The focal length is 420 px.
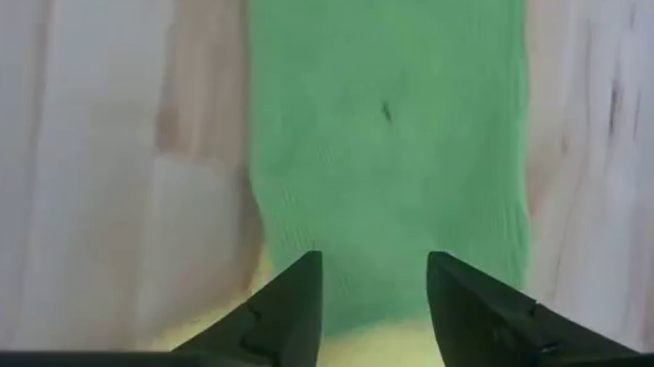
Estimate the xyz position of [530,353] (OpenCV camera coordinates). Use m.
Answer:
(0.029, 0.024, 0.058)

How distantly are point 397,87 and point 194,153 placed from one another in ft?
0.34

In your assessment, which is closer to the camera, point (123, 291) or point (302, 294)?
point (302, 294)

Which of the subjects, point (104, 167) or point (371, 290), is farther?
point (371, 290)

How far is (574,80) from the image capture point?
241mm

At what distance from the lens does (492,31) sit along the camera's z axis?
0.735 feet

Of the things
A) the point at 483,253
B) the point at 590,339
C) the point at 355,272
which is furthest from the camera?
the point at 483,253

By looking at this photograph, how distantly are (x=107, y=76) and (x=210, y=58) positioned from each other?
0.04m

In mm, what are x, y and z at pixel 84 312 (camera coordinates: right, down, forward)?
(-101, 54, 173)

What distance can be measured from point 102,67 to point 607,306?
1.011ft

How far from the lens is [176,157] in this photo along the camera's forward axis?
0.18 m

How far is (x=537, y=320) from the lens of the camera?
2.60 inches

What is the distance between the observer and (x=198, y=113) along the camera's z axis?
18.4 cm

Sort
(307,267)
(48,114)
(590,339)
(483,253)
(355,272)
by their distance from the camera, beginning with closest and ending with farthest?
(590,339) < (307,267) < (48,114) < (355,272) < (483,253)

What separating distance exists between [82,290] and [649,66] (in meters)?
0.34

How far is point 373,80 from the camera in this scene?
20.6 centimetres

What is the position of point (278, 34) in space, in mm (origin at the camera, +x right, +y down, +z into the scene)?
(-22, -68, 192)

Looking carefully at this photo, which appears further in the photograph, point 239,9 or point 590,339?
point 239,9

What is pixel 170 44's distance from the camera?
180 mm

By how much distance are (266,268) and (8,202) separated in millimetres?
106

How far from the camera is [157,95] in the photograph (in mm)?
179

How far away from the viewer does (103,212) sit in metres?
0.17

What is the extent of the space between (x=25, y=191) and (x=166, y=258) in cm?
6.0
